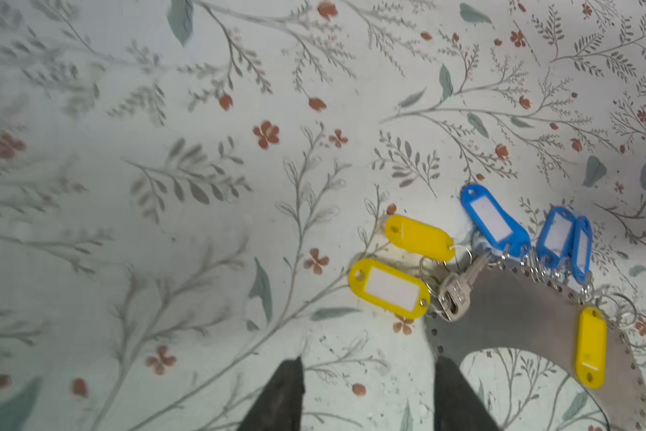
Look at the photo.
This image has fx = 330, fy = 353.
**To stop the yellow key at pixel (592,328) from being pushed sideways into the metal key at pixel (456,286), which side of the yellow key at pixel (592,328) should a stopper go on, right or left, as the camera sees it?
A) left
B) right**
A

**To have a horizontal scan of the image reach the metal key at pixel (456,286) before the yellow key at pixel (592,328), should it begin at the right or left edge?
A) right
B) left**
B

